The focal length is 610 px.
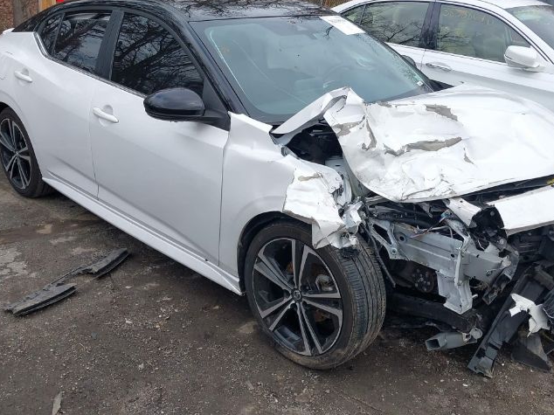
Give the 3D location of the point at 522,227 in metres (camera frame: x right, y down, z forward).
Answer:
(1.03, 0.08, 2.49)

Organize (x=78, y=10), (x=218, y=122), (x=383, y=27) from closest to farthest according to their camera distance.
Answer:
(x=218, y=122) < (x=78, y=10) < (x=383, y=27)

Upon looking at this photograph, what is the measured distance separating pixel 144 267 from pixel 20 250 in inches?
37.1

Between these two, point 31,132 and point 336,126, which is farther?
point 31,132

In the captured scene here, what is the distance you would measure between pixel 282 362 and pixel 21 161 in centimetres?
304

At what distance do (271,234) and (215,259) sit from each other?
1.67 feet

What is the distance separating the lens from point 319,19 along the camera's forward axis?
4005mm

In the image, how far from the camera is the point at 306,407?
110 inches

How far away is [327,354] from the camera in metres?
2.91

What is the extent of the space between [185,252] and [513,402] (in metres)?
1.89

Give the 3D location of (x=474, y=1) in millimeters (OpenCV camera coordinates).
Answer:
(1886, -1966, 5629)

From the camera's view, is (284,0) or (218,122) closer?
(218,122)

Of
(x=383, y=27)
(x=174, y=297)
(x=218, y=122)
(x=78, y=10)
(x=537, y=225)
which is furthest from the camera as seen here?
(x=383, y=27)

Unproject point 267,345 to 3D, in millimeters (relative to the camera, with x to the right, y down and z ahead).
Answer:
(-47, 733, 3249)

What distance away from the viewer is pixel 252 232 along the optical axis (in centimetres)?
309

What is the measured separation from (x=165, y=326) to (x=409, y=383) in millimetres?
1361

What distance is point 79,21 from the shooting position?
4.33 metres

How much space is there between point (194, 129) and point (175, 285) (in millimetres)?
1095

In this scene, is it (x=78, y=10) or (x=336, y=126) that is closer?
(x=336, y=126)

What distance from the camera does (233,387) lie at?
9.63 ft

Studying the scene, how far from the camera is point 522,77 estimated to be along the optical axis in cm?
523

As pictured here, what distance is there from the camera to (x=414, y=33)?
5.99m

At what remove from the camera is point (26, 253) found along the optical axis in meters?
4.25
